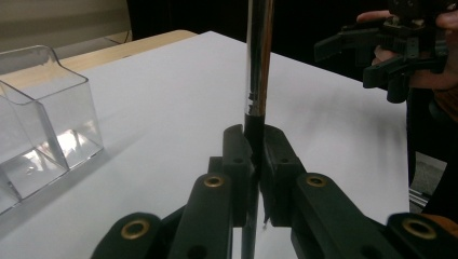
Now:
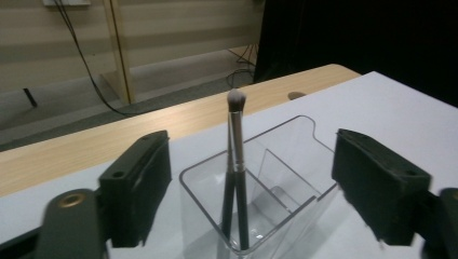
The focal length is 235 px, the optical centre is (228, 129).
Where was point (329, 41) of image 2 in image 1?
[198, 16]
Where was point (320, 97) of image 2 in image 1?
[148, 55]
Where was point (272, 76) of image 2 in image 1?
hidden
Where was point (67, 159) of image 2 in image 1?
out of view
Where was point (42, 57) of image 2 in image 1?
out of view
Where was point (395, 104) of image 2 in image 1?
[219, 53]
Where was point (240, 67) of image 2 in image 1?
hidden
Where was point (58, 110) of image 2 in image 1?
out of view
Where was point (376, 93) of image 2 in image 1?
[205, 46]
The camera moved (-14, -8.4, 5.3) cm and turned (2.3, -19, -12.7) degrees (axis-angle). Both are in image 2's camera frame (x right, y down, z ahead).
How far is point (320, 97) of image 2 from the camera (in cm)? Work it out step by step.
In image 1: (148, 55)
Lens distortion: small
Without the rotation = (148, 55) rotated by (-2.3, 19, 12.7) degrees = (245, 62)
Parallax in x = 245 - 320 = -75 px
Pixels from centre = 245 - 228 = 17 px
Depth = (focal length · move right - pixels from centre · move ahead) / parallax = (235 · (-14) - 17 · 5.3) / (-75) = (-3290 - 90.1) / (-75) = -3380.1 / (-75) = 45.1 cm
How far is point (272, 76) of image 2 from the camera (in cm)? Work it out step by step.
In image 1: hidden, so can't triangulate
Depth ≈ 154.8 cm
